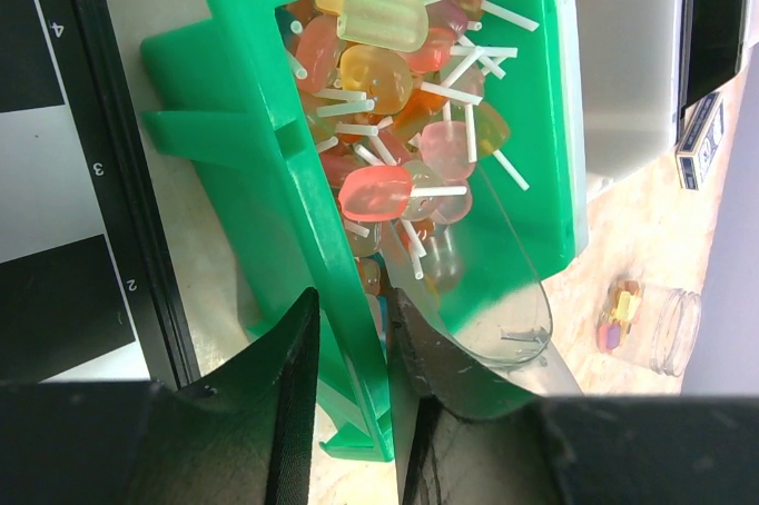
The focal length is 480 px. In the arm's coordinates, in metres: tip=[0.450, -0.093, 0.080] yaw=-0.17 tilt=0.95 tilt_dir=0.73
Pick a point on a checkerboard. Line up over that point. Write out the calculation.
Checkerboard: pixel (13, 298)
Where the gripper would land: (278, 273)
Offset right in the image ≈ -0.083 m
Offset up in the image ≈ 0.008 m (measured in the arm's xy plane; from this camera angle, the point appears below the landing spot)
Image right, in the arm's axes = (cos(yaw), sin(yaw)) = (cos(-0.17), sin(-0.17)) = (0.986, -0.169)
Image up, in the arm's axes = (-sin(yaw), cos(yaw)) = (0.169, 0.986)
Move = offset right * image right + offset up * image up = -0.083 * (0.986, -0.169) + 0.008 * (0.169, 0.986) = (-0.080, 0.022) m
Target = tip + move = (0.450, -0.093) + (-0.080, 0.022) = (0.370, -0.071) m
Distance to move = sqrt((-0.080)^2 + 0.022^2) = 0.083 m
Lined up to begin with (within 0.02 m)? 0.083 >= 0.02, so no
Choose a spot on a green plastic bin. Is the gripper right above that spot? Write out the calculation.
Green plastic bin: pixel (229, 124)
Where the gripper would land: (278, 273)
Offset right in the image ≈ -0.041 m
Offset up in the image ≈ 0.052 m
Image right, in the arm's axes = (cos(yaw), sin(yaw)) = (cos(-0.17), sin(-0.17)) = (0.986, -0.169)
Image up, in the arm's axes = (-sin(yaw), cos(yaw)) = (0.169, 0.986)
Move = offset right * image right + offset up * image up = -0.041 * (0.986, -0.169) + 0.052 * (0.169, 0.986) = (-0.032, 0.058) m
Target = tip + move = (0.450, -0.093) + (-0.032, 0.058) = (0.418, -0.035) m
Distance to move = sqrt((-0.032)^2 + 0.058^2) = 0.066 m
Lined up (within 0.02 m)? 0.066 >= 0.02, so no
